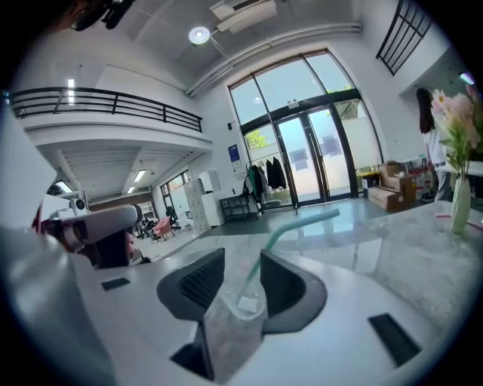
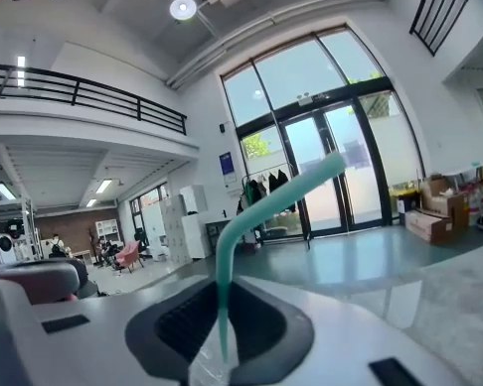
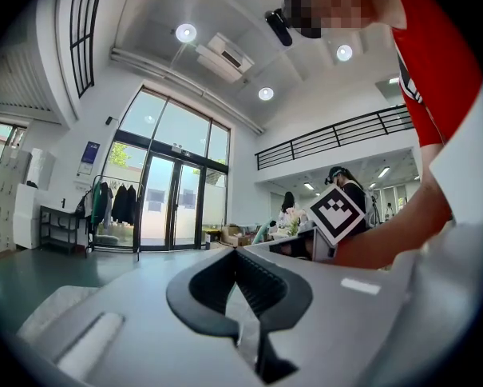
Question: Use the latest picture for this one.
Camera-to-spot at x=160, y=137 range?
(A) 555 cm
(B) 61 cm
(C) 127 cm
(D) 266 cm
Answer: (D) 266 cm

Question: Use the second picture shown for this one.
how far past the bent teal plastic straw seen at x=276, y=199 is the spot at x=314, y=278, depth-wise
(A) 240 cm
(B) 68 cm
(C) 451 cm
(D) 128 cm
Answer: (D) 128 cm

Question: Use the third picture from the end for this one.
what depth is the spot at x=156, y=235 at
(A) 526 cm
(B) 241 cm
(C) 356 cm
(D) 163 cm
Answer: (C) 356 cm

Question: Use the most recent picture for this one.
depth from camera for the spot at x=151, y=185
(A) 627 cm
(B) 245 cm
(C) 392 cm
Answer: (B) 245 cm

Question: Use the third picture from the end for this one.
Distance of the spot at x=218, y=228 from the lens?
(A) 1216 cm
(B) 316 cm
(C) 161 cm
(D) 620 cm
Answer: (B) 316 cm

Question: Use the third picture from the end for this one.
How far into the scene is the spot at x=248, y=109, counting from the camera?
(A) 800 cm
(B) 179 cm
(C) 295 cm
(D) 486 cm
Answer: (C) 295 cm

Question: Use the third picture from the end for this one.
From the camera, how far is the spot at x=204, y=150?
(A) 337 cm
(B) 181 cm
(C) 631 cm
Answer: (A) 337 cm

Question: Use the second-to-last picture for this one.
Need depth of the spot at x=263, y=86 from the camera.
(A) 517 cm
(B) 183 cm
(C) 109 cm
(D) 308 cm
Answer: (D) 308 cm

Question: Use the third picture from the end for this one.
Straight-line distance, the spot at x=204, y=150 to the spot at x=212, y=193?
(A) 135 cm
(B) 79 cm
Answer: (A) 135 cm

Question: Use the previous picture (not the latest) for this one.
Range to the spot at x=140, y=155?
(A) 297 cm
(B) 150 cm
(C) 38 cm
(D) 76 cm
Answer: (A) 297 cm

